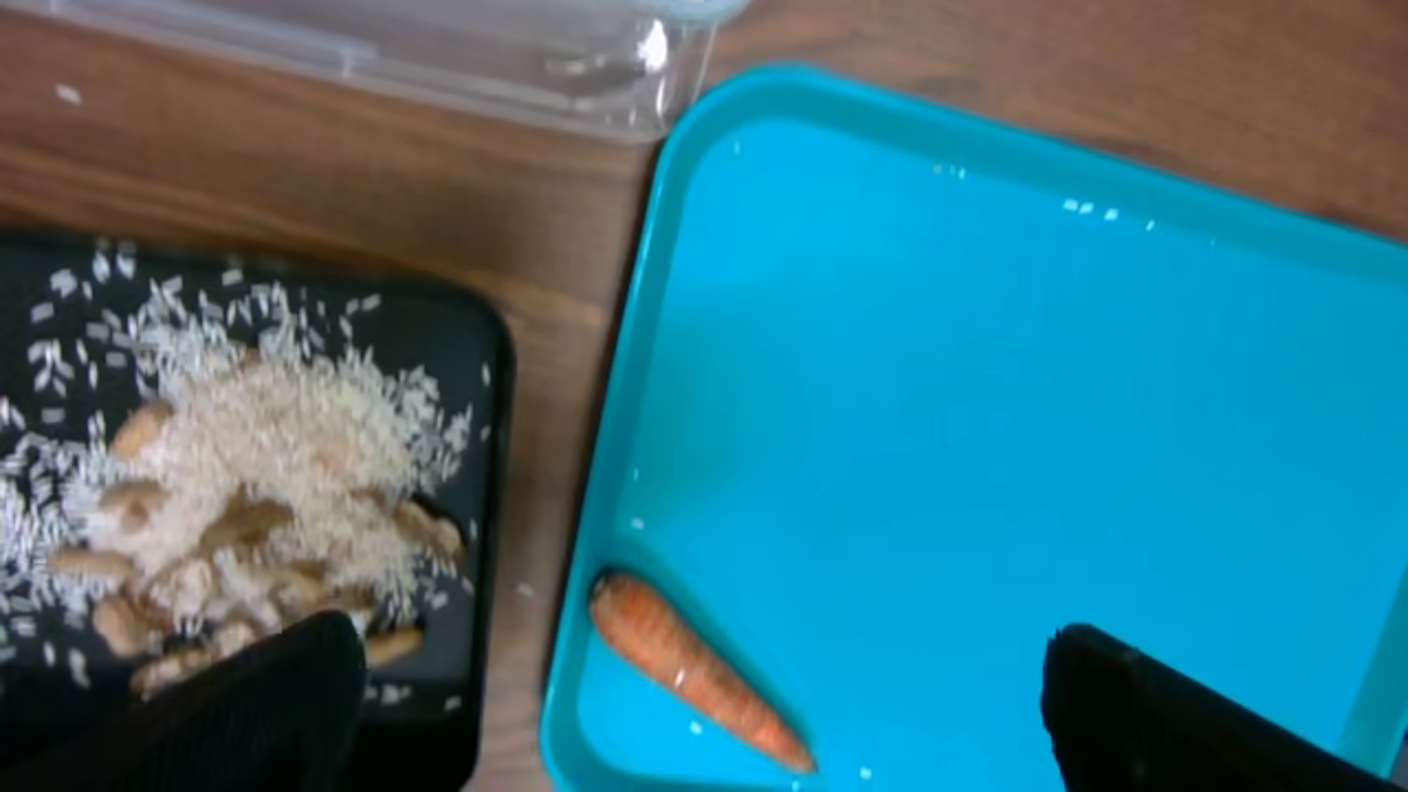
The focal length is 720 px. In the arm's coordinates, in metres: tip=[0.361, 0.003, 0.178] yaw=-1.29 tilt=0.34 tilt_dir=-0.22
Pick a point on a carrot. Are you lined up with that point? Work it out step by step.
Carrot: pixel (643, 628)
Going straight down, the gripper lands at: (624, 415)
Gap right in the picture ~ 0.005 m
Gap up in the picture ~ -0.075 m
Picture right, in the arm's axes = (cos(yaw), sin(yaw)) = (cos(-1.29), sin(-1.29)) = (0.277, -0.961)
Picture up, in the arm's axes = (-sin(yaw), cos(yaw)) = (0.961, 0.277)
Move = gap right * picture right + gap up * picture up = 0.005 * (0.277, -0.961) + (-0.075) * (0.961, 0.277) = (-0.071, -0.026) m
Target = tip + move = (0.361, 0.003) + (-0.071, -0.026) = (0.290, -0.023) m
Length of the move = sqrt((-0.071)**2 + (-0.026)**2) = 0.076 m
Lined up (within 0.02 m)? 0.076 >= 0.02, so no
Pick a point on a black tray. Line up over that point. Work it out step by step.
Black tray: pixel (432, 328)
Going straight down, the gripper lands at: (624, 415)
Gap right in the picture ~ -0.068 m
Gap up in the picture ~ 0.032 m
Picture right, in the arm's axes = (cos(yaw), sin(yaw)) = (cos(-1.29), sin(-1.29)) = (0.277, -0.961)
Picture up, in the arm's axes = (-sin(yaw), cos(yaw)) = (0.961, 0.277)
Move = gap right * picture right + gap up * picture up = -0.068 * (0.277, -0.961) + 0.032 * (0.961, 0.277) = (0.012, 0.074) m
Target = tip + move = (0.361, 0.003) + (0.012, 0.074) = (0.373, 0.077) m
Length of the move = sqrt(0.012**2 + 0.074**2) = 0.075 m
Already lined up (within 0.02 m)? 0.075 >= 0.02, so no
